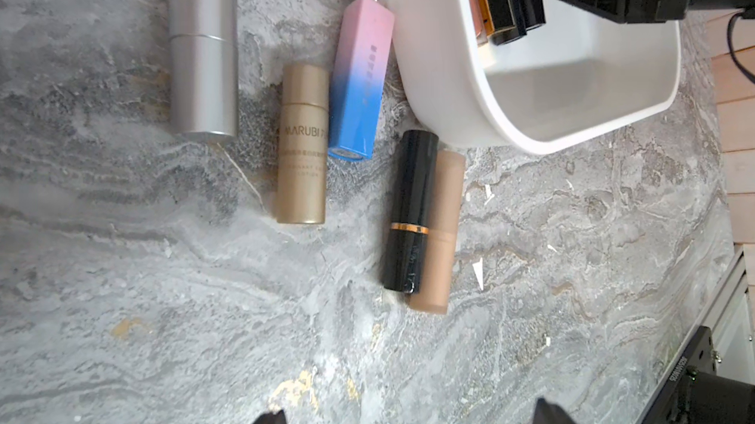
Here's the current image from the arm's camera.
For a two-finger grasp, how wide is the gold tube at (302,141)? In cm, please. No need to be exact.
Roughly 2 cm.
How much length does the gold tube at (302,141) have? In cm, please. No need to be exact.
6 cm.
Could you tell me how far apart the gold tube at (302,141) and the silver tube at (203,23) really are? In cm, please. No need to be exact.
5 cm
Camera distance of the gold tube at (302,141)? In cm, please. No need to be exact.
Roughly 16 cm from the viewpoint.
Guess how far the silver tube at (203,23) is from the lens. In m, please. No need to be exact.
0.14 m or so.
